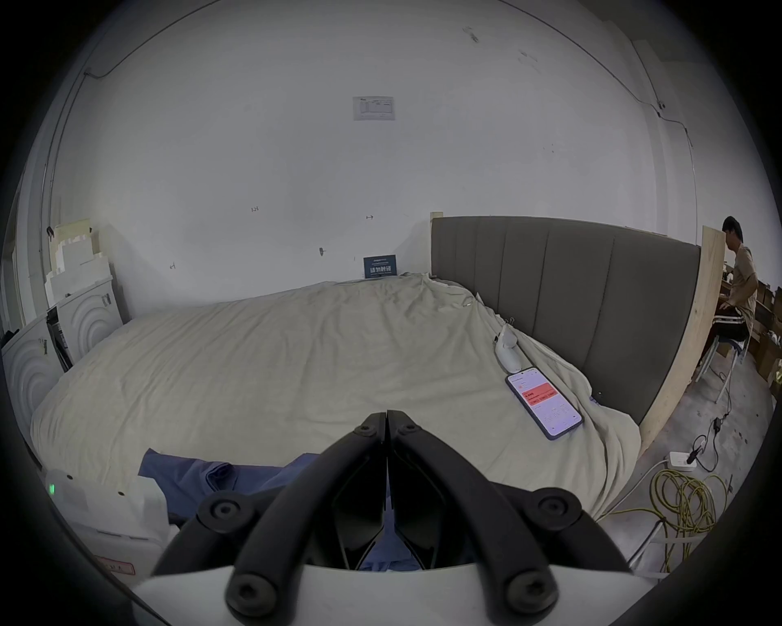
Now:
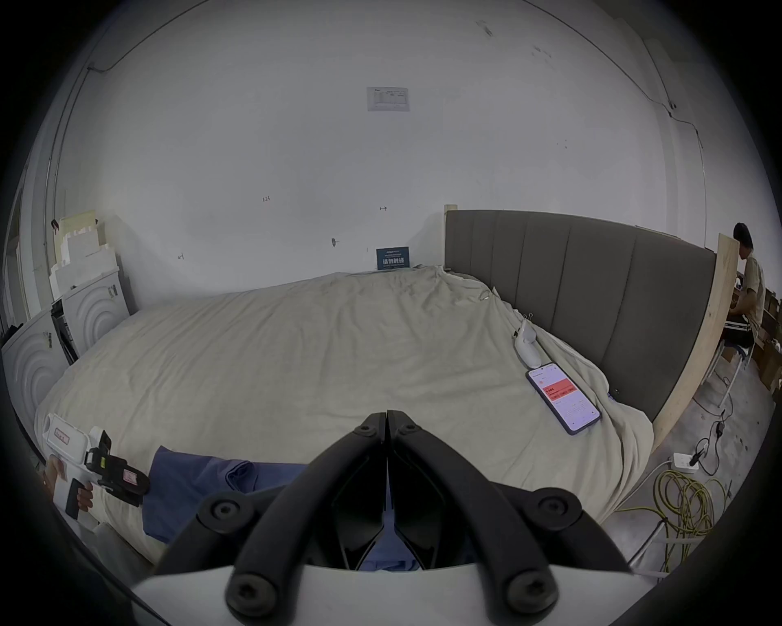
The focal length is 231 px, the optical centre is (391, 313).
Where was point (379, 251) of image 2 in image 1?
[366, 259]
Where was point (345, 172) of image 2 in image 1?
[331, 182]
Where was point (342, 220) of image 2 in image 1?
[329, 229]
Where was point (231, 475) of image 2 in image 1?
[211, 476]
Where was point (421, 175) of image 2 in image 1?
[407, 183]
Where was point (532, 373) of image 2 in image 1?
[511, 378]
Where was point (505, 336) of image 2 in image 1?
[486, 341]
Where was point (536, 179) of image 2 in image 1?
[522, 184]
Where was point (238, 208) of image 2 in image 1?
[228, 219]
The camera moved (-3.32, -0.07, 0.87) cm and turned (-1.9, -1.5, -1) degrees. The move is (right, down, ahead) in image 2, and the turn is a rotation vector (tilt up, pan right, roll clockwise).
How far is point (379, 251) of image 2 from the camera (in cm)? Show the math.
Same point in image 1: (366, 259)
Lens distortion: small
With the camera's turn undone = (366, 259) rotated by (1.9, 1.5, 1) degrees = (373, 251)
Shift in x = 373 - 379 = -6 px, too small to triangulate
Estimated depth: about 120.5 cm
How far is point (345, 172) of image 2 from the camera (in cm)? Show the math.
Same point in image 1: (331, 182)
Lens distortion: too large to triangulate
Estimated depth: about 101.1 cm
